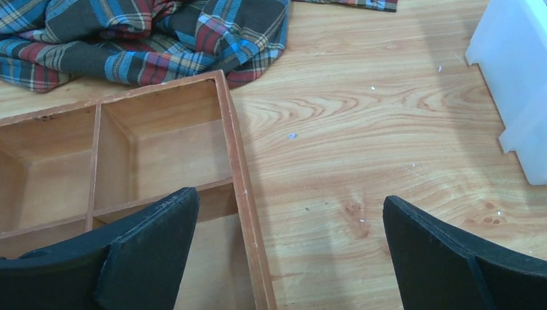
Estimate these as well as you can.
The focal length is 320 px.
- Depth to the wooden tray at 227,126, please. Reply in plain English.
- It's roughly 0.209 m from the lens.
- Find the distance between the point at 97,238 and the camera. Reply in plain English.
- Depth: 0.090 m.
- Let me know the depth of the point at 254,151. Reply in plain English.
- I'd estimate 0.252 m.
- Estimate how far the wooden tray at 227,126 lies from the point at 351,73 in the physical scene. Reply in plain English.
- Roughly 0.136 m in a straight line.
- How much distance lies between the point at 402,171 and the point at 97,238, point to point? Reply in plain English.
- They're about 0.200 m apart.
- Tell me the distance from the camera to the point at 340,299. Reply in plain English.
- I'd estimate 0.191 m.
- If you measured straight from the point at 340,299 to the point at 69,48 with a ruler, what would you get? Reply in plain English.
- Approximately 0.294 m.
